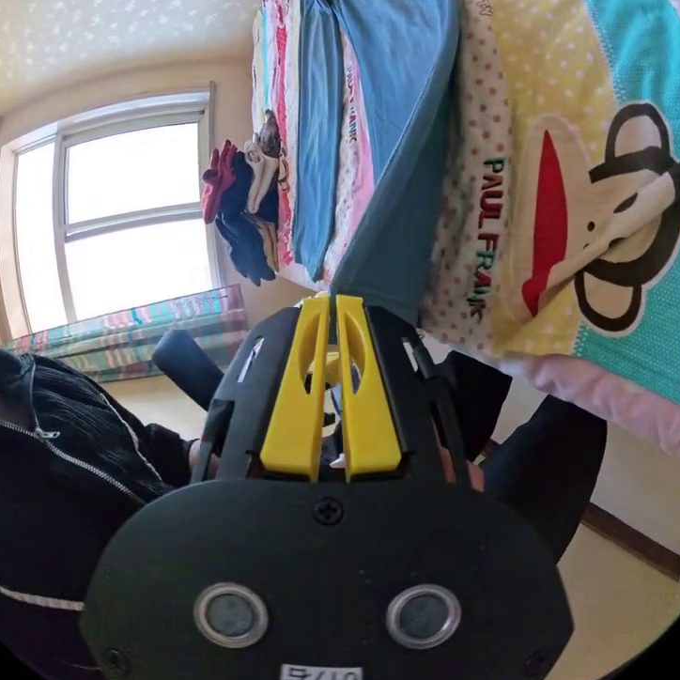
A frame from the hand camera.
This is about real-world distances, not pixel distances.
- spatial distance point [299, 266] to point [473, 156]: 63 centimeters.
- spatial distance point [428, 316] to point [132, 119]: 237 centimeters.
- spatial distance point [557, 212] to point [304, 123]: 62 centimeters.
